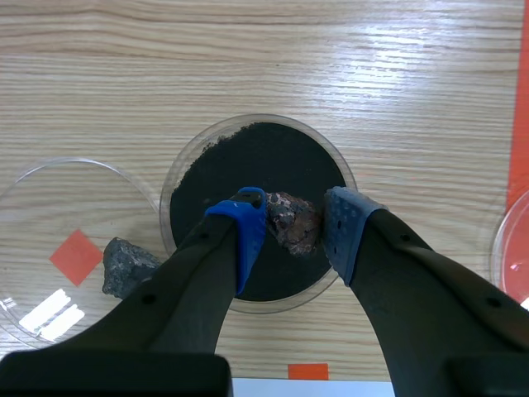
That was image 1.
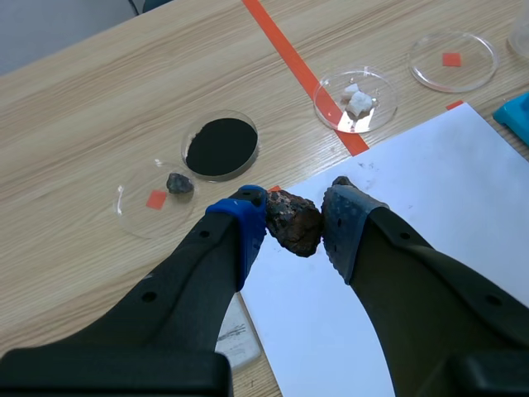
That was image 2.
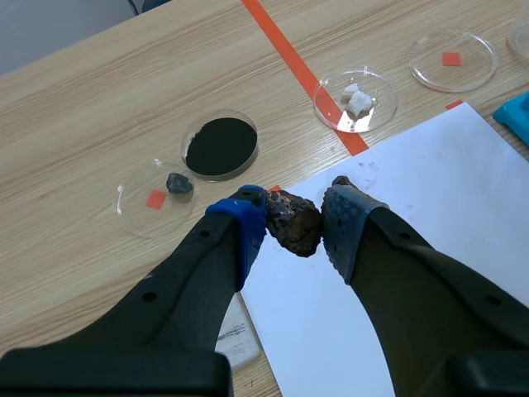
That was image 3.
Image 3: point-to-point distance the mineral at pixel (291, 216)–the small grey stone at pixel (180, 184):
222 mm
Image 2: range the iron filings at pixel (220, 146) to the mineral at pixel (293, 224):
248 mm
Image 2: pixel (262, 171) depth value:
352 mm
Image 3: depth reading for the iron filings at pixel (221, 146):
371 mm
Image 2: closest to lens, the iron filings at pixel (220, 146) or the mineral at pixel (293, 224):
The mineral
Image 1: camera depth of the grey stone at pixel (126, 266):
143 mm
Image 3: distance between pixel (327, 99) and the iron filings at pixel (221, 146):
134 mm
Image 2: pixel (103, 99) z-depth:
446 mm
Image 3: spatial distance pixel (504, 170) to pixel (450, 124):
69 mm
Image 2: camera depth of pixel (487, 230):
286 mm
